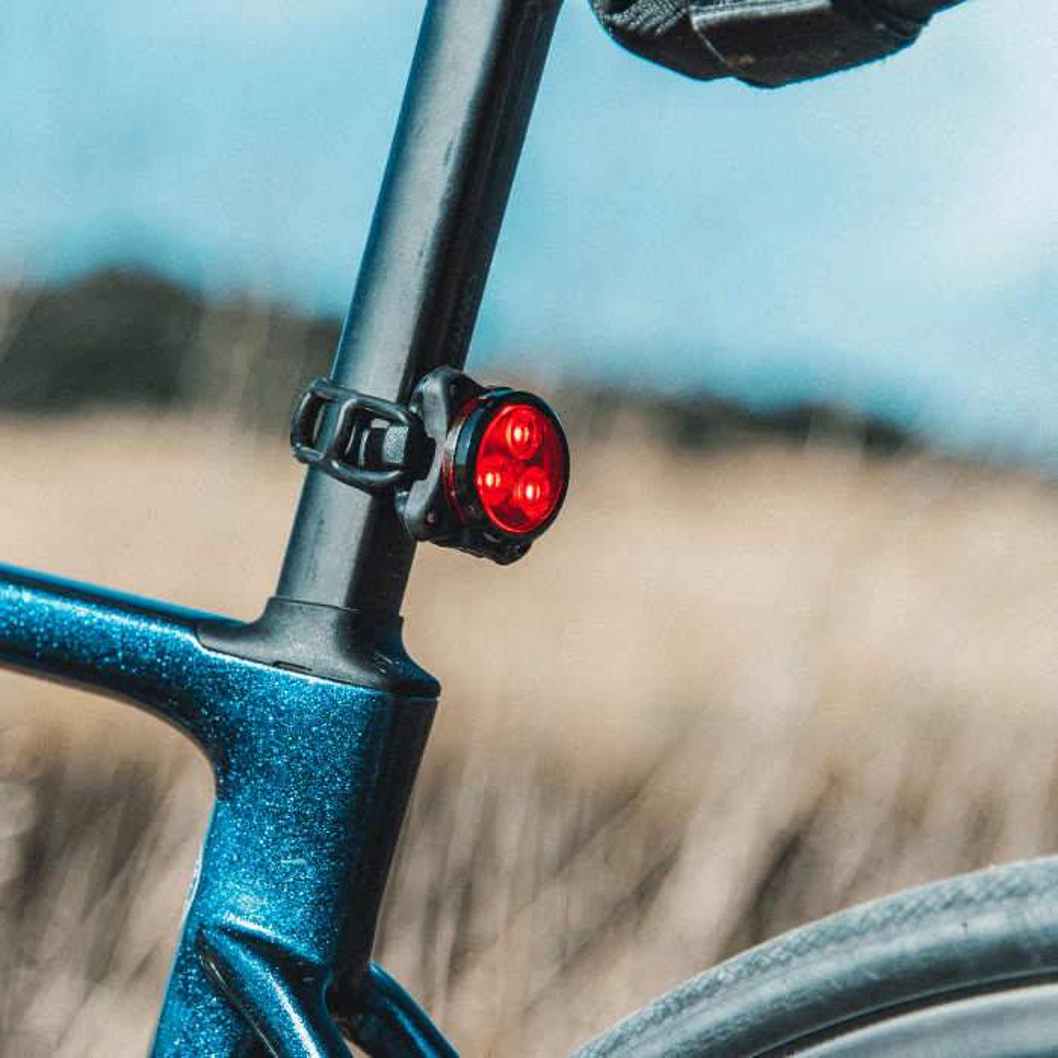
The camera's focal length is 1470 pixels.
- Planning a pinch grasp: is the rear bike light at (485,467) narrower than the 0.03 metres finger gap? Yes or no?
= no
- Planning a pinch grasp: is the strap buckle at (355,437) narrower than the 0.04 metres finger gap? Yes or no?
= yes
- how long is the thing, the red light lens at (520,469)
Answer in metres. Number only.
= 0.030
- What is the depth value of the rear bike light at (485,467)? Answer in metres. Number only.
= 0.343
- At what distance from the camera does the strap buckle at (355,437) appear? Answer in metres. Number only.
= 0.347
